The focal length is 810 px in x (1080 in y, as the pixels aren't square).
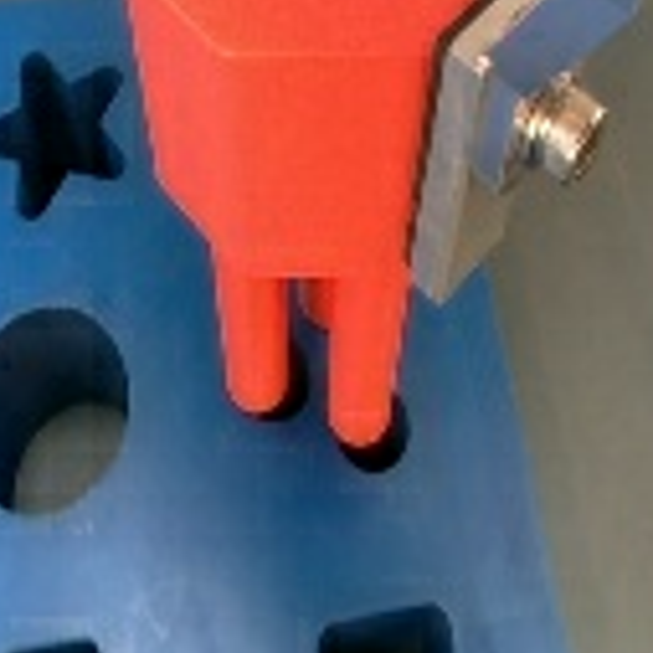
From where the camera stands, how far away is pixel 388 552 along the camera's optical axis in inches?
7.68

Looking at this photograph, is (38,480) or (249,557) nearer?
(249,557)

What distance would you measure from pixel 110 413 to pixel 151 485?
0.062 m

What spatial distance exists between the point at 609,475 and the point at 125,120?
171mm

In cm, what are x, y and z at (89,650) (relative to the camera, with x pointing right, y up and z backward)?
(-5.6, -5.7, -18.8)

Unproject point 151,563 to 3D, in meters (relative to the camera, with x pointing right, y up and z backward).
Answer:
(-0.042, -0.042, -0.190)

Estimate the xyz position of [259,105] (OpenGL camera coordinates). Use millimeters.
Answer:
(-11, 26, -127)

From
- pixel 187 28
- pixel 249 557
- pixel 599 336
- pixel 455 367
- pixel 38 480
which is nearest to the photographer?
pixel 187 28

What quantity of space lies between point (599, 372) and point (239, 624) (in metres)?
0.145

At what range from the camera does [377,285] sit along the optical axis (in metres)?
0.155

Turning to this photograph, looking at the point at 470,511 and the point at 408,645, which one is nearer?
the point at 470,511

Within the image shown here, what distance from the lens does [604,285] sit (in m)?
0.283

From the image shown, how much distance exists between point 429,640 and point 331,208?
0.343 feet

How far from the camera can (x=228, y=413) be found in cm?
20.5

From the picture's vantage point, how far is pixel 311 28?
125 mm

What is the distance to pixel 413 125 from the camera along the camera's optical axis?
0.433 feet

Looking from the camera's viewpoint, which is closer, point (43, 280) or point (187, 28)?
point (187, 28)

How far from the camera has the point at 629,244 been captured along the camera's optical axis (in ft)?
0.951

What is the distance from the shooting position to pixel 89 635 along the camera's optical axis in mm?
183

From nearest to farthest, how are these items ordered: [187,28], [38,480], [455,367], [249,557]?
1. [187,28]
2. [249,557]
3. [455,367]
4. [38,480]

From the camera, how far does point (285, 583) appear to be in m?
0.191

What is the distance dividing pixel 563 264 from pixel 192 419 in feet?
0.480

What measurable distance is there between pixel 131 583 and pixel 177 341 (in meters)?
0.048
